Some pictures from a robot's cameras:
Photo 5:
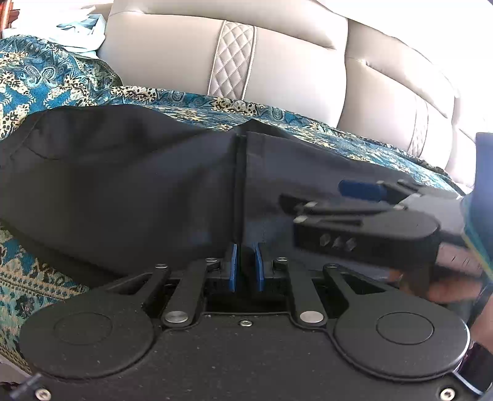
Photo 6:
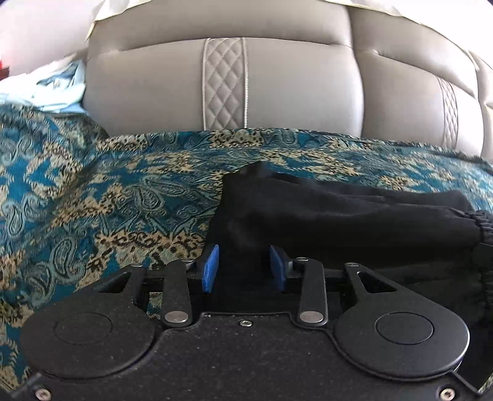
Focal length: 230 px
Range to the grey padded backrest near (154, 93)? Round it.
41 centimeters

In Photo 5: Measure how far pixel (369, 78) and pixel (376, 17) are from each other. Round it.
24 centimeters

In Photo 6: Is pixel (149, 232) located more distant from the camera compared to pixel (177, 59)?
No

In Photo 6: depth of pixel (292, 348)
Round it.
5 centimeters

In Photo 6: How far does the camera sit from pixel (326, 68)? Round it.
43 centimeters

